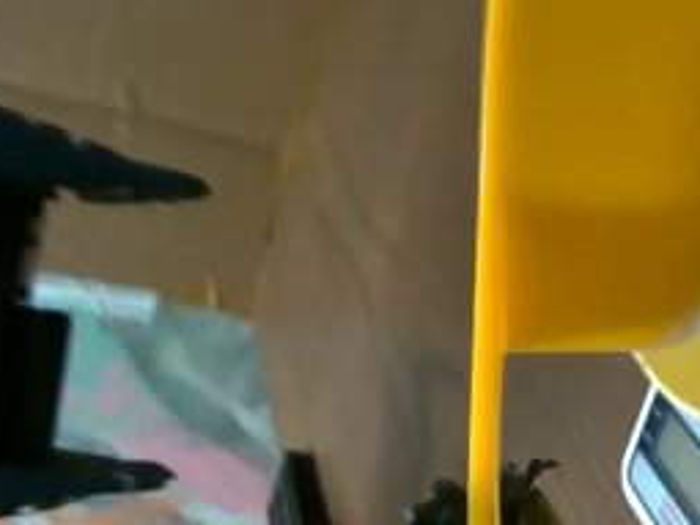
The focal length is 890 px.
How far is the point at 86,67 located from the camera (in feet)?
3.037

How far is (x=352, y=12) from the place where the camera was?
2.801ft

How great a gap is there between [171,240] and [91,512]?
390 millimetres

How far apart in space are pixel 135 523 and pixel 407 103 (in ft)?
2.540

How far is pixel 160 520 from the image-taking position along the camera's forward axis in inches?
47.09

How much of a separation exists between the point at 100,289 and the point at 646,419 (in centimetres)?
85.0

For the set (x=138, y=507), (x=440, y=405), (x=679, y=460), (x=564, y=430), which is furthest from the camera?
(x=138, y=507)

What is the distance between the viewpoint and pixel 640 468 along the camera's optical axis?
29.7 centimetres

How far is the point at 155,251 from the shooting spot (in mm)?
1038

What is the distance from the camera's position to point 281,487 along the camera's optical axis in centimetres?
71.9

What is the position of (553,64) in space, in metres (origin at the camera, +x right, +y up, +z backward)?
(0.022, 0.021, -0.094)

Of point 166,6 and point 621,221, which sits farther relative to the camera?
point 166,6

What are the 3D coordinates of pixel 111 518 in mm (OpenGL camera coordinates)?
(-299, -325, -1182)

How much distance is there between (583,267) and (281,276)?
84.0 centimetres

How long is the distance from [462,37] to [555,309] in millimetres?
499

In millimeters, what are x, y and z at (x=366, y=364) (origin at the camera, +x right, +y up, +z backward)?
(13, -71, -631)

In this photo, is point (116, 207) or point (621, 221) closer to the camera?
point (621, 221)

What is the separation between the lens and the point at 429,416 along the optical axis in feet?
1.692

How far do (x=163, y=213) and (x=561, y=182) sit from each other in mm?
946

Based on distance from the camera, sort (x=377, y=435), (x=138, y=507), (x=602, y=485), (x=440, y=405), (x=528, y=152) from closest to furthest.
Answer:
1. (x=528, y=152)
2. (x=602, y=485)
3. (x=440, y=405)
4. (x=377, y=435)
5. (x=138, y=507)

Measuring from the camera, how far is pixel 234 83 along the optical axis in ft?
3.131

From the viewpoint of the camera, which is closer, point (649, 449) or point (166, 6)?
point (649, 449)

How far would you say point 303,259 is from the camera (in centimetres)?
85.5
